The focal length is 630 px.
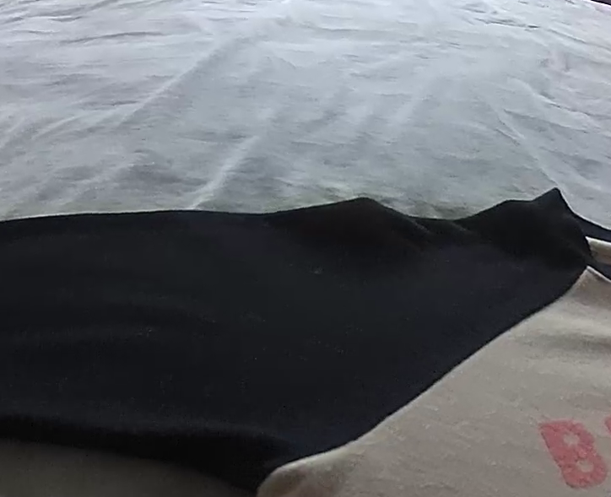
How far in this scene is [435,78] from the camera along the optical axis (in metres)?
0.536

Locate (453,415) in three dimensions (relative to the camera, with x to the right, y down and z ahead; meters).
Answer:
(0.048, 0.053, 0.196)

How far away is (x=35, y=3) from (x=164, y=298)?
79.7cm

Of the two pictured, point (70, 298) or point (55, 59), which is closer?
point (70, 298)

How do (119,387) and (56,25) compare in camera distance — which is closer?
(119,387)

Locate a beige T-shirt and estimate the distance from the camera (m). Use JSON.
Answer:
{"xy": [543, 430], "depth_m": 0.194}

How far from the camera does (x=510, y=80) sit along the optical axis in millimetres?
560

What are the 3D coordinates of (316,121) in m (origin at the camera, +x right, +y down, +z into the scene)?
(0.007, -0.085, 0.416)

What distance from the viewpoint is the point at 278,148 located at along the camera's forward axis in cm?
37.2

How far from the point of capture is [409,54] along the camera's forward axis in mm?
599

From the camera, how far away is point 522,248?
0.292m

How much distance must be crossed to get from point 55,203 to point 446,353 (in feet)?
0.680

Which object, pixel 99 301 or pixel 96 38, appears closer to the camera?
pixel 99 301

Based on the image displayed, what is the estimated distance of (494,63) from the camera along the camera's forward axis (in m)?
0.608

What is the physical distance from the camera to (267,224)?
0.290 m

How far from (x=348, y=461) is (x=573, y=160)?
0.322 meters

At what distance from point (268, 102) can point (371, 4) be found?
0.458 metres

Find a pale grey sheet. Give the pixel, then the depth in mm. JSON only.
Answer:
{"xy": [246, 85], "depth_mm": 471}

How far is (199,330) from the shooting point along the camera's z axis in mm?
221
